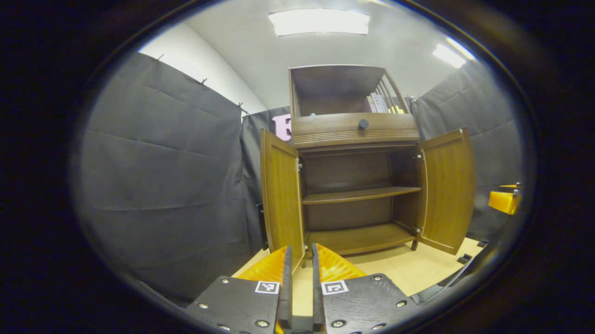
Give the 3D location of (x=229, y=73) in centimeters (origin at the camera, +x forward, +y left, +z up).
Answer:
(160.1, 100.6, 165.3)

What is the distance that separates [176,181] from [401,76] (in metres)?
3.44

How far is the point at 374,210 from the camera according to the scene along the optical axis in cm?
83.2

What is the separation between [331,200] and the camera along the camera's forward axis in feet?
1.82

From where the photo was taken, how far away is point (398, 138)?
524mm

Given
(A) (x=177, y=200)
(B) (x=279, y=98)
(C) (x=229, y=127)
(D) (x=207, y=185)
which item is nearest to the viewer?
(A) (x=177, y=200)

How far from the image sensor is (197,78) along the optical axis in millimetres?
933

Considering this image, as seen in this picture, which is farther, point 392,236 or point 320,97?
point 320,97

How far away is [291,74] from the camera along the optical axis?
74.7cm

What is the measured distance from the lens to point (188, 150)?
799mm

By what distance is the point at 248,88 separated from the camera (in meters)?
2.15

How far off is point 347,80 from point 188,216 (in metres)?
1.43

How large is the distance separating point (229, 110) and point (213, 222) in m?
1.20

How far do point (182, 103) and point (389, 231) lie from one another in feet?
5.38

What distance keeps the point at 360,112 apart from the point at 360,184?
22.76 inches

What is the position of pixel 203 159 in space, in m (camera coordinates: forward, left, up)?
(0.928, 0.682, 0.089)

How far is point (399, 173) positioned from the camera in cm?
71.2

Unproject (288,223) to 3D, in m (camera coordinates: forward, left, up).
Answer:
(0.460, 0.028, -0.202)

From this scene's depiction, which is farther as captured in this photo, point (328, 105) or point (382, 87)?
point (328, 105)

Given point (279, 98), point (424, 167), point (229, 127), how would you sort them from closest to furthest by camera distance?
point (424, 167) → point (229, 127) → point (279, 98)

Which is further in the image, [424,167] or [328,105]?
[328,105]

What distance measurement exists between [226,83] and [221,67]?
1.096ft

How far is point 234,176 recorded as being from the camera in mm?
1229
